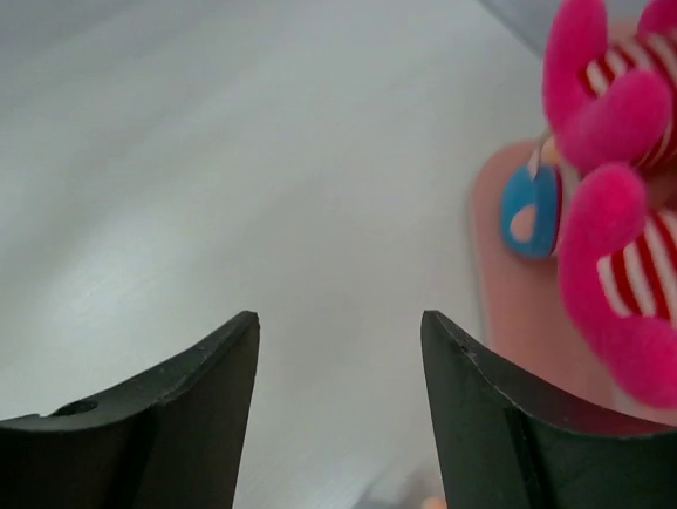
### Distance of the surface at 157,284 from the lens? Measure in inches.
~17.2 inches

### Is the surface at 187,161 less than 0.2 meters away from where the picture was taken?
no

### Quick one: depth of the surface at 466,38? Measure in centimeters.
~57.5 centimeters

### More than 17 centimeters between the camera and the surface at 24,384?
yes

